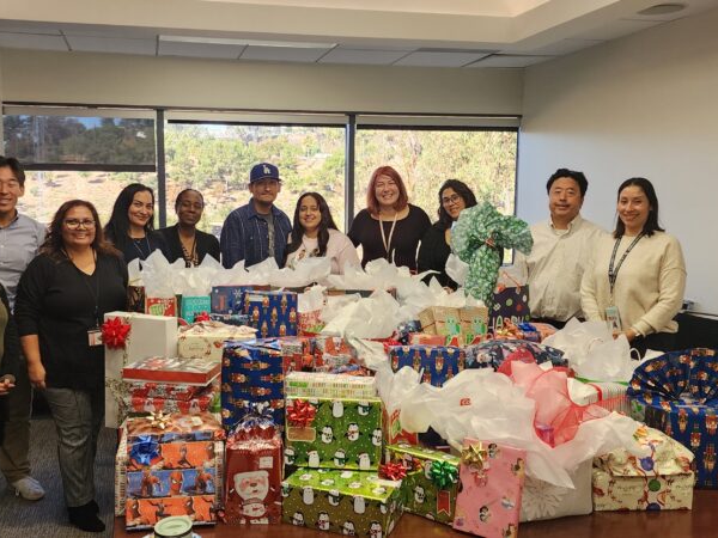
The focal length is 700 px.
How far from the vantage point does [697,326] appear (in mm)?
3987

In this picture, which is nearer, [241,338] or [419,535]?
[419,535]

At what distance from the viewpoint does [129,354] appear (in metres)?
2.20

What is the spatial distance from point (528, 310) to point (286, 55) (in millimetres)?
3592

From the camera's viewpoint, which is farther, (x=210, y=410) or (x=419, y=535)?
(x=210, y=410)

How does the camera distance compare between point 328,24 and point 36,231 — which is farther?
point 328,24

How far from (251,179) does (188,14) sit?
1.20 metres

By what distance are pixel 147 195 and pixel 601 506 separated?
2.86 meters

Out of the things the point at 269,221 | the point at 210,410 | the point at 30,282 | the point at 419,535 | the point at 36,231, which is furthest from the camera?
the point at 269,221

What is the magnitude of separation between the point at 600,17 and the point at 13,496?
13.8 feet

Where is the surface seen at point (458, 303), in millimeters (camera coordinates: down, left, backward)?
(121, -353, -2491)

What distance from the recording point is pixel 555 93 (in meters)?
5.97

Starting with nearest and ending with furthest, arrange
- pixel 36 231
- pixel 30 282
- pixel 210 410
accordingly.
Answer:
pixel 210 410
pixel 30 282
pixel 36 231

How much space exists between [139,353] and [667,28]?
4067mm

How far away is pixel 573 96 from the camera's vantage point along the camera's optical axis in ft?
18.8

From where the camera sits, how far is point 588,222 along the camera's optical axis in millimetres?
3570

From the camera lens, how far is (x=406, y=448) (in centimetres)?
168

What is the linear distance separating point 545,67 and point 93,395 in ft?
15.7

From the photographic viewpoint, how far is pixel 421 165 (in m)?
6.53

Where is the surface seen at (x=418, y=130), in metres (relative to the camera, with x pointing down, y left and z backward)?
(-1.27, -0.54, -6.44)

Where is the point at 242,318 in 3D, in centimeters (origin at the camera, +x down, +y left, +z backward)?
(18, 42, -250)

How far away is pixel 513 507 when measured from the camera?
4.98 ft

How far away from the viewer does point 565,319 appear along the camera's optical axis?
3.56m
